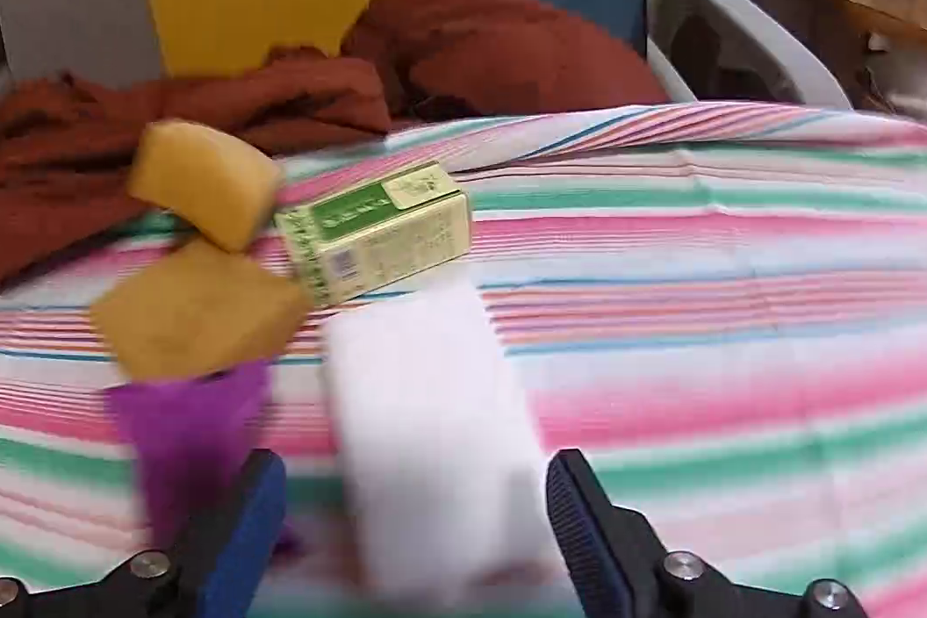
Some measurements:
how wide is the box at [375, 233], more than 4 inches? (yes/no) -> no
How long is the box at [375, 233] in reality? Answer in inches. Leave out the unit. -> 2.8
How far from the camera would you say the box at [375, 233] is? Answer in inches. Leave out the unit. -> 8.0
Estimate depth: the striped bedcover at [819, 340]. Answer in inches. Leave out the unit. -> 6.9
